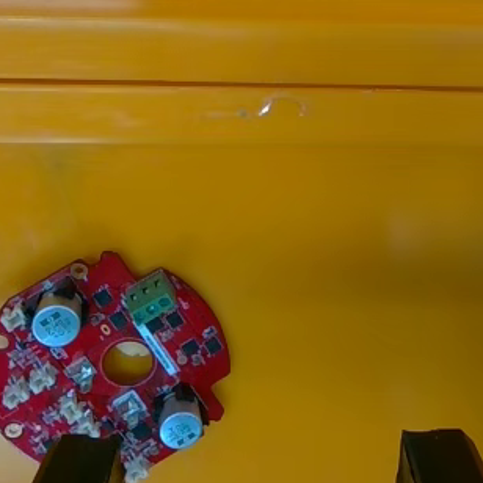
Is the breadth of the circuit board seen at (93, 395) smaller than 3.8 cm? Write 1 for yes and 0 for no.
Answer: 0
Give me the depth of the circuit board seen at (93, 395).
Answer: 23.5 cm
